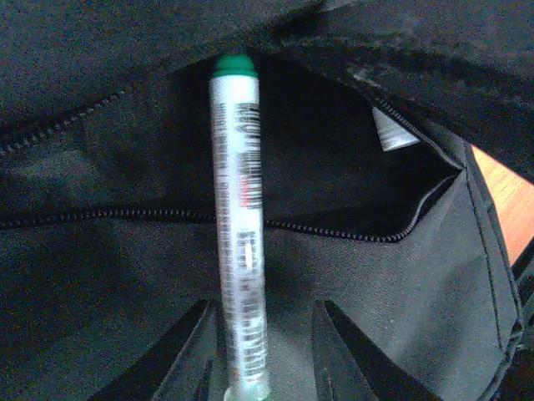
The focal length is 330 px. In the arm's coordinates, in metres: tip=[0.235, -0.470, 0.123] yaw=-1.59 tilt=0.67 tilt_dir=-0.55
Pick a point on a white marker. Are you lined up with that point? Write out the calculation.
White marker: at (234, 83)
Spot straight below the gripper: (266, 320)
Error right in the image ≈ -0.017 m
Error up in the image ≈ 0.060 m
Image right, in the arm's axes = (cos(yaw), sin(yaw)) = (cos(-1.59), sin(-1.59)) = (-0.019, -1.000)
Image up, in the arm's axes = (-sin(yaw), cos(yaw)) = (1.000, -0.019)
Move = error right × image right + error up × image up = -0.017 × (-0.019, -1.000) + 0.060 × (1.000, -0.019) = (0.060, 0.016) m
New position = tip + move = (0.235, -0.470) + (0.060, 0.016) = (0.295, -0.454) m
Length of the move = √(0.060² + 0.016²) = 0.062 m
Lined up (within 0.02 m)? 0.062 ≥ 0.02, so no
